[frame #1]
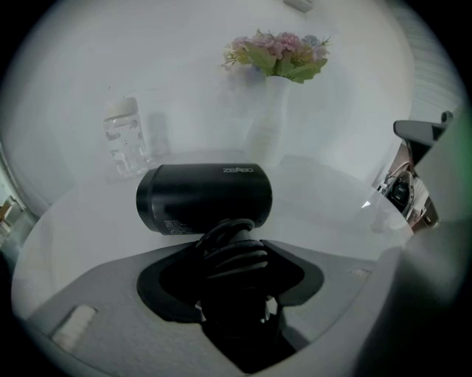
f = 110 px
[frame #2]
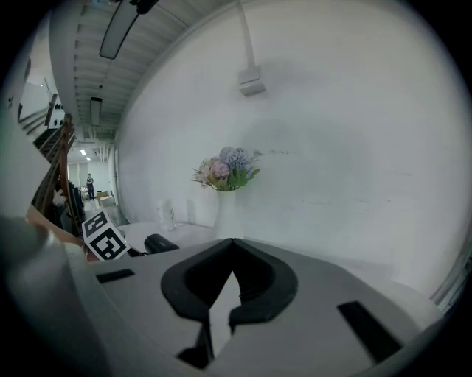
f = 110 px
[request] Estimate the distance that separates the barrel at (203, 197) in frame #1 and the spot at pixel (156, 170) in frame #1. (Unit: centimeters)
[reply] 5.9
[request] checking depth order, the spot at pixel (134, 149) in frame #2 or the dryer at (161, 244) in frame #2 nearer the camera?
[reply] dryer at (161, 244) in frame #2
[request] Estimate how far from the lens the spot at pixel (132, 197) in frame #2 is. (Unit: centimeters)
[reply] 123.8
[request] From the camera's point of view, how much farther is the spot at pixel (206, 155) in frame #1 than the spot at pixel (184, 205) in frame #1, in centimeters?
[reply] 21.4
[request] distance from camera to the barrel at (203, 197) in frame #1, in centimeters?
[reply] 9.8
